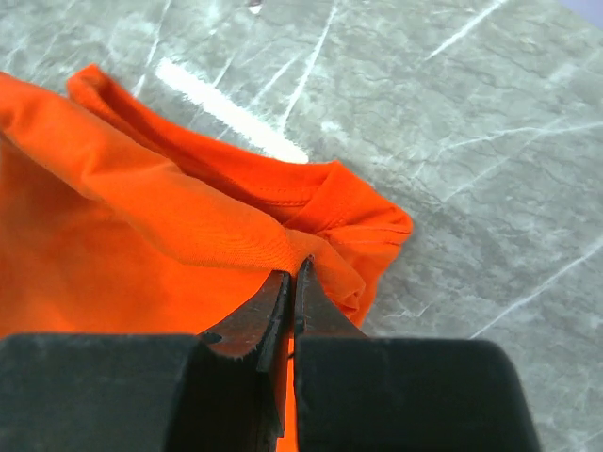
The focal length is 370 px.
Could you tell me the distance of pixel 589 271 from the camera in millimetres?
215

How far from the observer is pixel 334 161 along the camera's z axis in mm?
221

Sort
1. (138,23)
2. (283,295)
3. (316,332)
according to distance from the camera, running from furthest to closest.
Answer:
(138,23)
(283,295)
(316,332)

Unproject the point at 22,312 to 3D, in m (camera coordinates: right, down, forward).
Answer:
(-0.175, 0.054, 0.223)

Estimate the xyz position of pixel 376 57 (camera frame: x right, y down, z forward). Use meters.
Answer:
(0.040, -0.098, 0.218)

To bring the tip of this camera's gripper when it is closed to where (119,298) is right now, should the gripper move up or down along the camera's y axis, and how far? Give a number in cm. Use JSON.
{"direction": "down", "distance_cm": 2.5}

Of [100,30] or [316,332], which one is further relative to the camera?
[100,30]

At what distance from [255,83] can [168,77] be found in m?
0.058

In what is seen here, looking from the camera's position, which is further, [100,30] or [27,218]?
[100,30]

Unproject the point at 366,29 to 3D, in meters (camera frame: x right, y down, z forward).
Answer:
(0.034, -0.115, 0.218)

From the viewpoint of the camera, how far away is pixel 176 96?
0.772 feet

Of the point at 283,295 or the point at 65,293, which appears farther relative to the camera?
the point at 65,293

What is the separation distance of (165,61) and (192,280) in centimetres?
14.0

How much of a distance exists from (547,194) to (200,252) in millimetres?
196

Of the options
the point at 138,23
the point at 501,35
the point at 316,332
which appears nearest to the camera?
the point at 316,332

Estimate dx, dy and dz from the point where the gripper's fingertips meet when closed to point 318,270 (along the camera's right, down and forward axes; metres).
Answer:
(0.010, 0.002, 0.016)

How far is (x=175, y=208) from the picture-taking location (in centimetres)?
15.4

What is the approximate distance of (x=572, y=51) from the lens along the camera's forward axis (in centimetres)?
20.5

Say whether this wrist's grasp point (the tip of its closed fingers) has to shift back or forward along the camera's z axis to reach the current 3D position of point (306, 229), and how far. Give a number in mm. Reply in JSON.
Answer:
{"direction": "forward", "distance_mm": 70}

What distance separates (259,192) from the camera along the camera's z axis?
22.4cm

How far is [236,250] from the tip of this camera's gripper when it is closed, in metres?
0.025

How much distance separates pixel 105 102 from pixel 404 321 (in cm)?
23.2

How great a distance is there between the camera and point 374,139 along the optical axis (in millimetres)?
223

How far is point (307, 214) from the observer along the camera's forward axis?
218 millimetres

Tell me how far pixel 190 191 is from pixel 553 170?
0.200 m

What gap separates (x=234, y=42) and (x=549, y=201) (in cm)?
21.2

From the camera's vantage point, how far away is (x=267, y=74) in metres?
0.227
